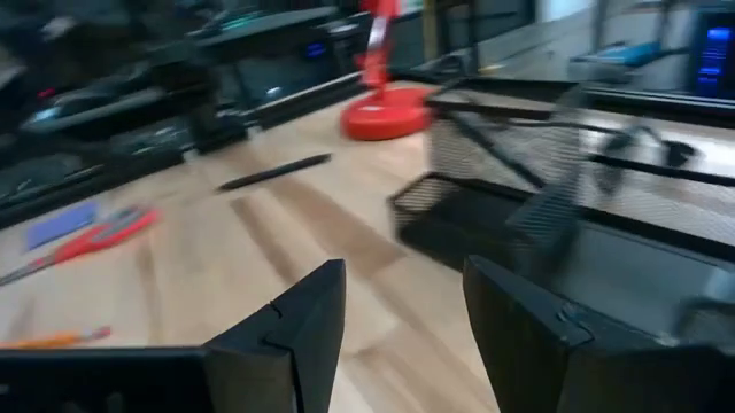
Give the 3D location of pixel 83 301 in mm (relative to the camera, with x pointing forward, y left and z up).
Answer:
(322, 255, -82)

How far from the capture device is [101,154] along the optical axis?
0.531 metres

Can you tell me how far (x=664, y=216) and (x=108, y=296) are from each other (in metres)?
0.444

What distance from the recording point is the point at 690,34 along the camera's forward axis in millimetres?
2281

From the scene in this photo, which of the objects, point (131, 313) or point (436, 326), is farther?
point (131, 313)

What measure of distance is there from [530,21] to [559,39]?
0.672m

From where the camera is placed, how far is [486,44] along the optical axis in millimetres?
4169

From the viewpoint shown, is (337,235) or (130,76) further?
(130,76)

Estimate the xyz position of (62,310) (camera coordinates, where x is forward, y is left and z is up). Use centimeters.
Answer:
(31.6, 26.8, -8.9)

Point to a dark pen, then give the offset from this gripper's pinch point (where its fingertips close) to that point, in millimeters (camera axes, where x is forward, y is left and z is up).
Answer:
[273, 171], offset (357, 137, 63)

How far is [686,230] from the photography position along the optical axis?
0.244 m

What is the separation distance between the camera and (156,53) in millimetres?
513

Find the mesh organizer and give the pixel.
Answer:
(539,194)

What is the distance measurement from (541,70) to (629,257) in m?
3.497

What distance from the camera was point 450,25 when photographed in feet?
12.454

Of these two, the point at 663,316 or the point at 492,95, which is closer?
the point at 663,316

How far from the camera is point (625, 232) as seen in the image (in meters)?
0.252

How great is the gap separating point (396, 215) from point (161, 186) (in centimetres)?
38.8

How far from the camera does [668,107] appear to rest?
0.378m
